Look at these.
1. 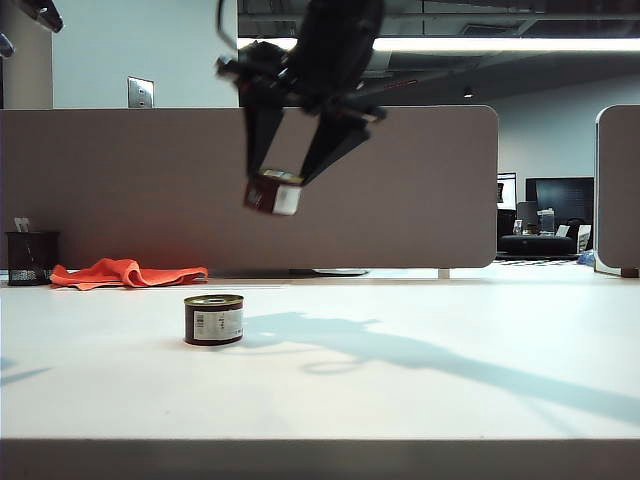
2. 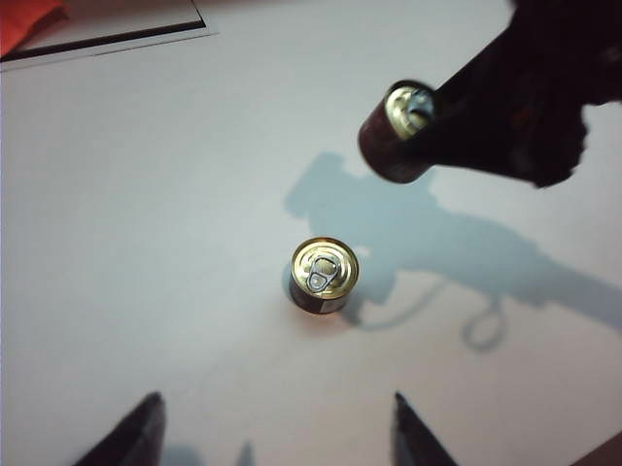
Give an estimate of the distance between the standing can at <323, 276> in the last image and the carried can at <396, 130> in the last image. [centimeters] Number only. 12.6
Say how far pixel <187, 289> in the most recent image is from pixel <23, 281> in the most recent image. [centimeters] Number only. 12.4
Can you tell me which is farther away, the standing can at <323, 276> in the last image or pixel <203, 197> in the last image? pixel <203, 197> in the last image
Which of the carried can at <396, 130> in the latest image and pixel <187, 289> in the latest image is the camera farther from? pixel <187, 289> in the latest image
